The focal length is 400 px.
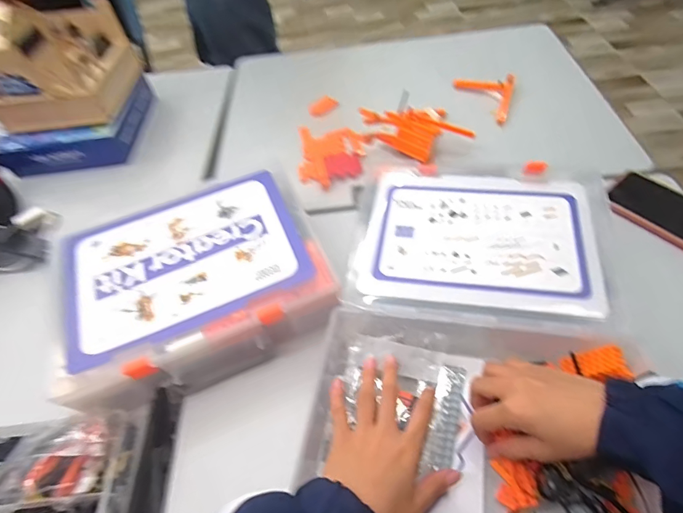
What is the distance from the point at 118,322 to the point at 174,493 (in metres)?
0.180

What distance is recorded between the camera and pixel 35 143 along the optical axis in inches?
27.52

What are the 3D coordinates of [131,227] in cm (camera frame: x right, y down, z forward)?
(-26.1, -3.5, 52.0)

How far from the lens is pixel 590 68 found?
6.137ft

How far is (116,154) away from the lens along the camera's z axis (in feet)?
2.348

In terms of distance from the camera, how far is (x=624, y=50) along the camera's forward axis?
2.095 m

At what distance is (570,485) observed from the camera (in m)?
0.342

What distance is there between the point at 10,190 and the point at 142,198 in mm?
229

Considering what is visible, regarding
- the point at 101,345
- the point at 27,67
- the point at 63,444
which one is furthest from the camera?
the point at 27,67

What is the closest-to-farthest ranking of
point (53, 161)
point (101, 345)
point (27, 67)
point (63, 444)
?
point (63, 444), point (101, 345), point (27, 67), point (53, 161)

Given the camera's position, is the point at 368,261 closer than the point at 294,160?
Yes

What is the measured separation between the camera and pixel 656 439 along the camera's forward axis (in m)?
0.275

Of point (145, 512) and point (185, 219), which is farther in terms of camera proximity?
point (185, 219)

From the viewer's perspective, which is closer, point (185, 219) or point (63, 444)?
point (63, 444)

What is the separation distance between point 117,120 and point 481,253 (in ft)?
2.099

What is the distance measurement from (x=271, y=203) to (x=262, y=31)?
73.1cm

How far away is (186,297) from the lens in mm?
445

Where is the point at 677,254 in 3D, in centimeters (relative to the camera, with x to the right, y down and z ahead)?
(42.8, -0.2, 48.3)

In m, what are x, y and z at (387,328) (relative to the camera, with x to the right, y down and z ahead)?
(0.049, 0.077, 0.422)

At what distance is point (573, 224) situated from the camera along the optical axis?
0.466 metres

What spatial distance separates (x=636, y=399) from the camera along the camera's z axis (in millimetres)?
289

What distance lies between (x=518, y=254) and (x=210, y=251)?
359 mm

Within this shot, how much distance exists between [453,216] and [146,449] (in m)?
0.442
